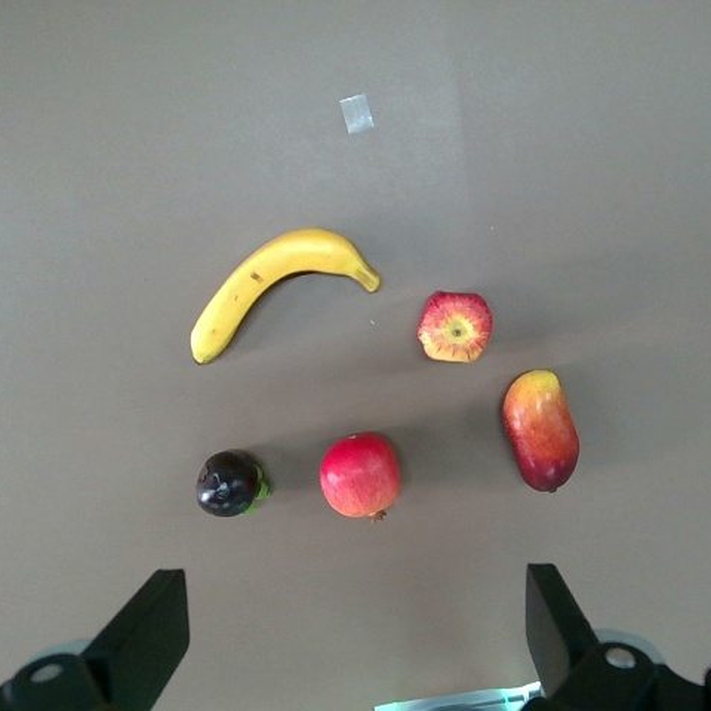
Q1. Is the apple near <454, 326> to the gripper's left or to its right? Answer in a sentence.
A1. For alignment with the apple near <454, 326>, the direction of travel is right.

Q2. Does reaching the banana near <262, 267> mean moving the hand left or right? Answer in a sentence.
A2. Relative to the end effector, the banana near <262, 267> falls on the left.

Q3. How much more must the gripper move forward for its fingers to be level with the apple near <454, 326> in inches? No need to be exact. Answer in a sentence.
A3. The remaining forward travel before the fingers are even with the apple near <454, 326> is 14 inches.

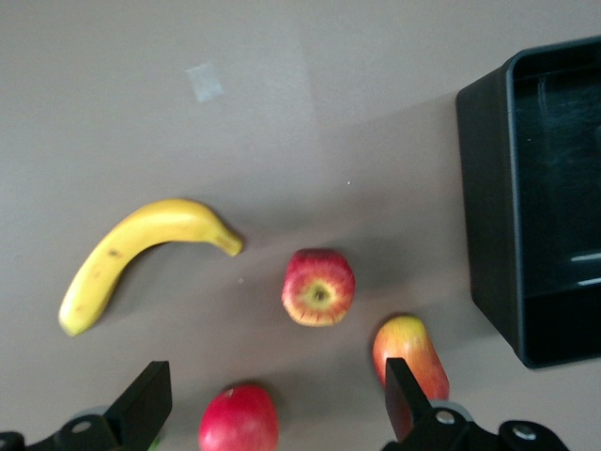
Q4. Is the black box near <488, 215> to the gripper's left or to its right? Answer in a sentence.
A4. For alignment with the black box near <488, 215>, the direction of travel is right.

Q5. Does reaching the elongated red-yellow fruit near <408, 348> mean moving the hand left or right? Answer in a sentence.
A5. Relative to the end effector, the elongated red-yellow fruit near <408, 348> falls on the right.

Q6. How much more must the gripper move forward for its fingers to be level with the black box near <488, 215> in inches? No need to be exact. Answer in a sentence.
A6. The remaining forward travel before the fingers are even with the black box near <488, 215> is 6 inches.

